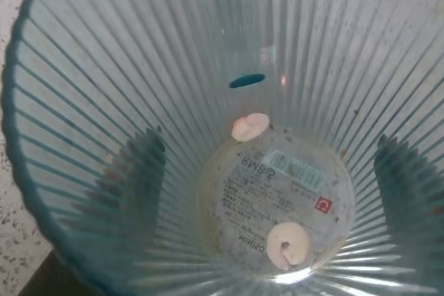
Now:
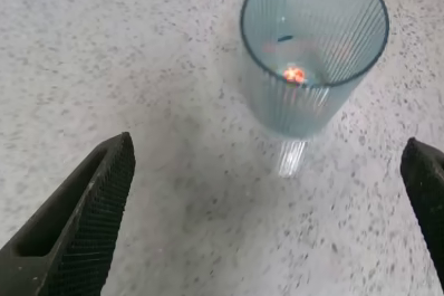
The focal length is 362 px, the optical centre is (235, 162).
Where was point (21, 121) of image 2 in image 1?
out of view
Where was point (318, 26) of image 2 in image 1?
[303, 44]
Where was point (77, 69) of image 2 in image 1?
out of view
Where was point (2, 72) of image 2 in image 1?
out of view
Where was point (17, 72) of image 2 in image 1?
out of view
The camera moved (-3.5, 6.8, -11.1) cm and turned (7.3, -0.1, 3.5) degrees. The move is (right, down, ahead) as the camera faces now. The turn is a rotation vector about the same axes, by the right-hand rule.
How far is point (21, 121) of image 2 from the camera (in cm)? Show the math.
Match in image 1: out of view, so can't triangulate
Depth ≈ 31.5 cm
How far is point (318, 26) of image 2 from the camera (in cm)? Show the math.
Match in image 1: (303, 44)
Lens distortion: small
Corrected for the turn = (303, 44) rotated by (-7.3, 0.1, -3.5) degrees = (296, 89)
Parallax in y = 89 − 26 = 63 px
Pixels from centre = 89 − 162 = -73 px
Depth = (focal length × move down − pixels from centre × move ahead) / parallax = (362 × 6.8 − (-73) × (-11.1)) / 63 = (2461.6 − 810.3) / 63 = 1651.3 / 63 = 26.2 cm
